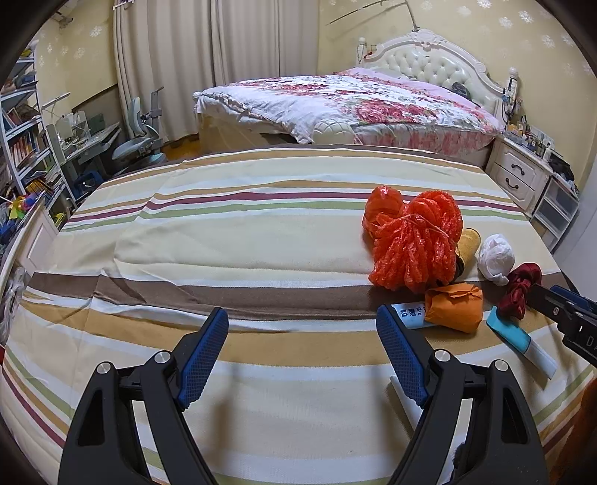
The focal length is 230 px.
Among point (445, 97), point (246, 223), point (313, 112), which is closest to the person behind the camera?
point (246, 223)

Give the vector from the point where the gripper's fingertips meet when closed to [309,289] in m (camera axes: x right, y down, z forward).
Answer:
(0.006, -0.007, 0.033)

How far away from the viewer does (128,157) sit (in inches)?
56.74

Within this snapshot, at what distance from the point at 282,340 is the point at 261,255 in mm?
76

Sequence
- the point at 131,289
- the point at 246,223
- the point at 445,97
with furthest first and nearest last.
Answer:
the point at 445,97 → the point at 246,223 → the point at 131,289

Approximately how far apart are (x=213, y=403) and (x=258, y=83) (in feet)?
5.324

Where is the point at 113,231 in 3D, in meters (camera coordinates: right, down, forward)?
(-0.237, -0.024, 0.215)

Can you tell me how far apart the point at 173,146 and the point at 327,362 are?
289.1 cm

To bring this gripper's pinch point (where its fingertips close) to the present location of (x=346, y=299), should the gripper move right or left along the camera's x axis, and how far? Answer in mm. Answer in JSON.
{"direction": "right", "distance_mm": 32}

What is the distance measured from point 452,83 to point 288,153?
2.203m

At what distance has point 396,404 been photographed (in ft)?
0.344

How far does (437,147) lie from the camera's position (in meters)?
0.739

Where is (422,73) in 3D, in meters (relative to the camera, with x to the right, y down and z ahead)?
(1.199, -1.748, 1.508)

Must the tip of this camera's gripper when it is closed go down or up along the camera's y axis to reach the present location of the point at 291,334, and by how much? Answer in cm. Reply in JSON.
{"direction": "down", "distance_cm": 1.9}

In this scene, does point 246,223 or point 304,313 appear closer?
point 304,313

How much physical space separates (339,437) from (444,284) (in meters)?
0.119

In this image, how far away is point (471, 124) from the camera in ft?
2.662

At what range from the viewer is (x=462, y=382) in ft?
0.163

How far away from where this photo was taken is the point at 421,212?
130 mm

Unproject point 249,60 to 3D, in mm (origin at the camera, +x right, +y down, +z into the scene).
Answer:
(-603, -2192, 1919)

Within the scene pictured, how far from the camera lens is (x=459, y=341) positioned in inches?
4.95

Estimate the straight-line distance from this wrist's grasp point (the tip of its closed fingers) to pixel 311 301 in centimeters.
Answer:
2.7

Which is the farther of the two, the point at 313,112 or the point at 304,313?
the point at 313,112

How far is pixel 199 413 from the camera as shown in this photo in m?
0.101

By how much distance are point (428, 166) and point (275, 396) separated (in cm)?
35.1

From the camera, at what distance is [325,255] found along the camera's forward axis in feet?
0.605

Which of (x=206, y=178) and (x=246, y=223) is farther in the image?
(x=206, y=178)
